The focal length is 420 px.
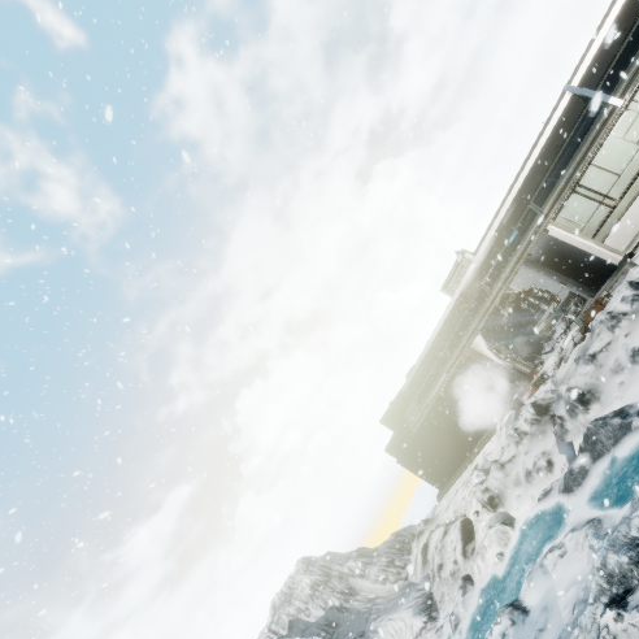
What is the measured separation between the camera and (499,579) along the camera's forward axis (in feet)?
38.9

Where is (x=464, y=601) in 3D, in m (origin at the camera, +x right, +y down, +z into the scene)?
(4.77, 9.26, 12.72)

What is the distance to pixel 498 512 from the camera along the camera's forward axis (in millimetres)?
13642

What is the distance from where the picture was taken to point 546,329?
69.6 feet

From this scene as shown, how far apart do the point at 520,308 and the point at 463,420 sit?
29.5ft

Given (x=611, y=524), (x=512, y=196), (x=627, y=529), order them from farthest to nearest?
(x=512, y=196), (x=611, y=524), (x=627, y=529)

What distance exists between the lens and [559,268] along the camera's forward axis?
1524 cm

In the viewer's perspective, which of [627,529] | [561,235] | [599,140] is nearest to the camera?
[627,529]

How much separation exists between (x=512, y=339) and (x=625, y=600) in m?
21.8

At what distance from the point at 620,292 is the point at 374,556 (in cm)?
1691

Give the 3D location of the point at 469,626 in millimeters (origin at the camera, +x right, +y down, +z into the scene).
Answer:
(4616, 9401, 11821)

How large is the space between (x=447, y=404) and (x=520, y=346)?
7.30m

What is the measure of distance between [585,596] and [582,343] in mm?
9005

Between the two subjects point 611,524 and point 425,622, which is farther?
point 425,622

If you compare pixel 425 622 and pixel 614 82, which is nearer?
pixel 425 622

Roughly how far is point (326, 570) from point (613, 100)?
2316 cm

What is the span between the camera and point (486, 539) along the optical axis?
13.0 meters

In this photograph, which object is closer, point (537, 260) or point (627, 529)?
point (627, 529)

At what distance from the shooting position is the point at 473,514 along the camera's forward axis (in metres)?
14.7

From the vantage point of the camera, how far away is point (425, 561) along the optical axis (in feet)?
56.8

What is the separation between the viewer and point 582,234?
47.6 ft

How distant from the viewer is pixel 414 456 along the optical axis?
21666 millimetres

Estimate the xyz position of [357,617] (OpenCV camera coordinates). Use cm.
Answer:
(182, 1376, 1802)
